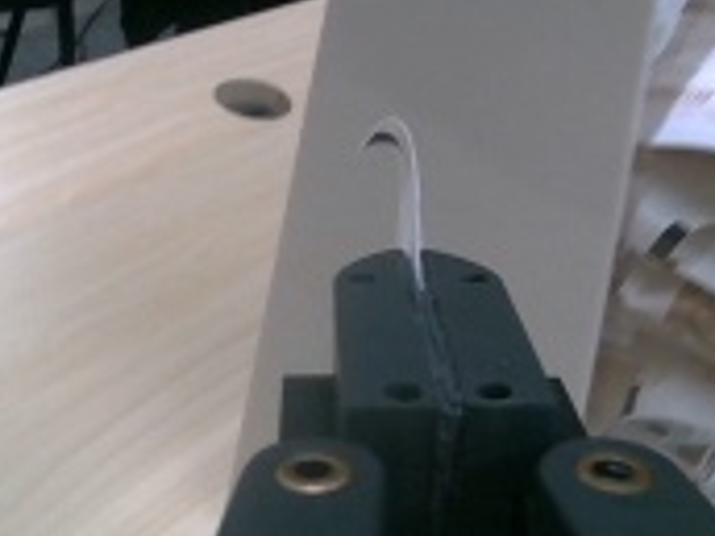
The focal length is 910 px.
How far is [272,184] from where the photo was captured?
0.510m

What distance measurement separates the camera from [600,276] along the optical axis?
0.609ft

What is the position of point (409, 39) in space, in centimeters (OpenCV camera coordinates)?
(1.1, -4.8, 19.0)

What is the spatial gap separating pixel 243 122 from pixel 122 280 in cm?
16.8

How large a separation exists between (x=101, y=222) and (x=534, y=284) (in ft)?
0.991

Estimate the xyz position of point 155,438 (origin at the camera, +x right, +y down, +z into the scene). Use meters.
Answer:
(-0.080, 0.068, 0.355)

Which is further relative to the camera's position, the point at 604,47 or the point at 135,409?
the point at 135,409

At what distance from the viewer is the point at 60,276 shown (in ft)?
1.349

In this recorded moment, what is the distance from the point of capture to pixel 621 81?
0.545 ft

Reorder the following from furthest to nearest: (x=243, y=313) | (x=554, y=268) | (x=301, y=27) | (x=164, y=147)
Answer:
(x=301, y=27) → (x=164, y=147) → (x=243, y=313) → (x=554, y=268)

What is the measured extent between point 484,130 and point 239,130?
373 mm

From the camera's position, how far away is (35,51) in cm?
176.0

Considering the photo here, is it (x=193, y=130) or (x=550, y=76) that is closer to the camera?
(x=550, y=76)

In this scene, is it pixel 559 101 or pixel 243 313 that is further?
pixel 243 313

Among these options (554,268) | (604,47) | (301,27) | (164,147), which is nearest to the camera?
(604,47)

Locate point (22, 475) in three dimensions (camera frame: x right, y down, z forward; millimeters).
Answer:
(-123, 77, 327)

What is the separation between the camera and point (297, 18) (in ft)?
2.243

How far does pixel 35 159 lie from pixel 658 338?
1.212 ft

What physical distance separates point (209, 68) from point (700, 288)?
45.9 centimetres

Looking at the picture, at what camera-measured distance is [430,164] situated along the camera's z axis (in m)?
0.200

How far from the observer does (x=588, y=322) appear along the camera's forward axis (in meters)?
0.192

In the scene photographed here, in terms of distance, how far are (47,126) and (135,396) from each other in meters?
0.202

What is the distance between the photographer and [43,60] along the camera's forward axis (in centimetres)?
173.2
